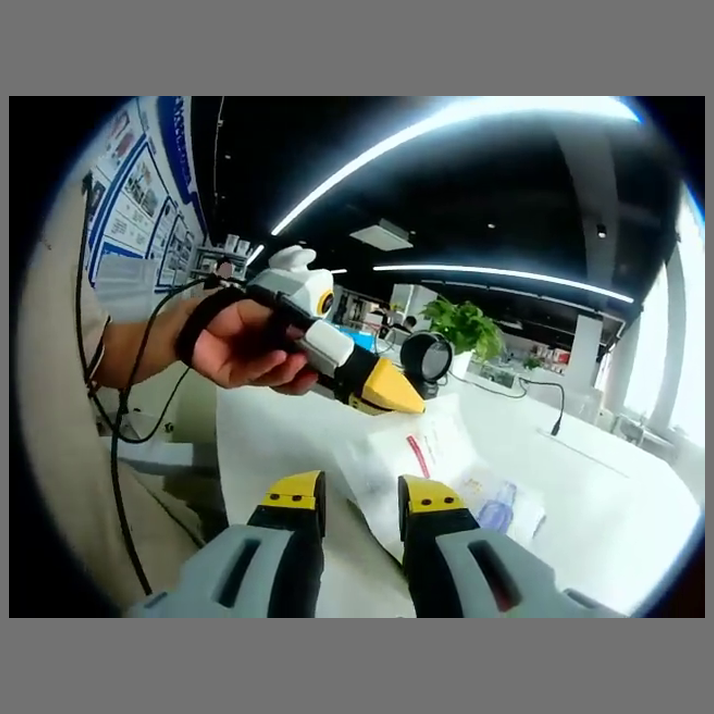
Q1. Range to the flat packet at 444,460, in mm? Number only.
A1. 171

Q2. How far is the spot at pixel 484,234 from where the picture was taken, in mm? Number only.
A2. 2787

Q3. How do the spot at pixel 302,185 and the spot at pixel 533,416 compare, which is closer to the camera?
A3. spot at pixel 533,416

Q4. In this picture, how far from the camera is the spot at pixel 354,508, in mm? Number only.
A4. 144

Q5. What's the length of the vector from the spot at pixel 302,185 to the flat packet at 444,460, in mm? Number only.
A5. 3978

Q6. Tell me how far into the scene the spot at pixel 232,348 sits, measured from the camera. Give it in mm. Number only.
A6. 164

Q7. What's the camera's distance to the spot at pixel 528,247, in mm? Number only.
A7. 2524

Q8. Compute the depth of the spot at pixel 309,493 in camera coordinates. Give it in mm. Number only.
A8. 82

